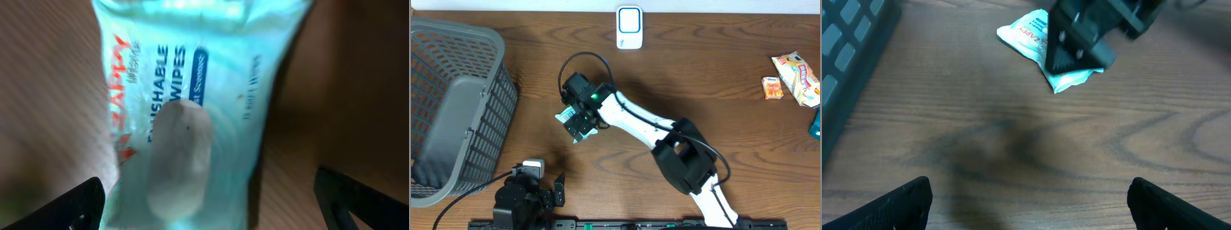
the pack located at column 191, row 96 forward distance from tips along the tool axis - 2.1 centimetres
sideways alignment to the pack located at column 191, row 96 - left 0.5 centimetres
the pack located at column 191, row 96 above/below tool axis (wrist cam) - up 3.8 centimetres
